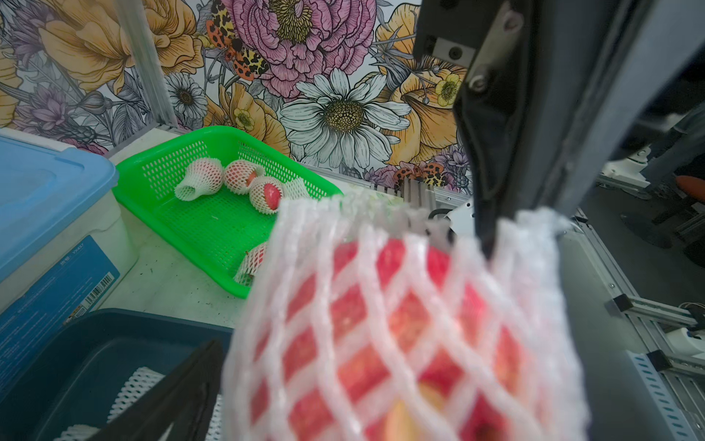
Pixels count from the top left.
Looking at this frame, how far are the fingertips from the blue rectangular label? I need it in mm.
410 millimetres
